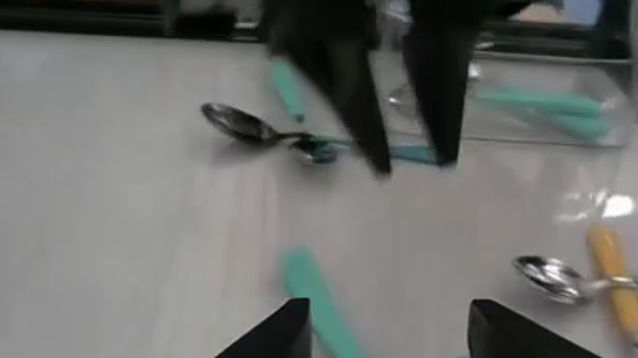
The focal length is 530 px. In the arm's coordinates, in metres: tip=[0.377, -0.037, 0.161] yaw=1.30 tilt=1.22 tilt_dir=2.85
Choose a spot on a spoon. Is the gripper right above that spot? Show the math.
Spoon: pixel (336, 332)
Spot straight below the gripper: below the image
Offset right in the image ≈ -0.004 m
Offset up in the image ≈ 0.122 m
Image right, in the arm's axes = (cos(yaw), sin(yaw)) = (cos(1.30), sin(1.30)) = (0.267, 0.964)
Image up, in the arm's axes = (-sin(yaw), cos(yaw)) = (-0.964, 0.267)
Move = offset right × image right + offset up × image up = -0.004 × (0.267, 0.964) + 0.122 × (-0.964, 0.267) = (-0.119, 0.029) m
Goal = tip + move = (0.377, -0.037) + (-0.119, 0.029) = (0.258, -0.008) m
Distance to move = √((-0.119)² + 0.029²) = 0.122 m
Lined up (within 0.02 m)? 0.122 ≥ 0.02, so no
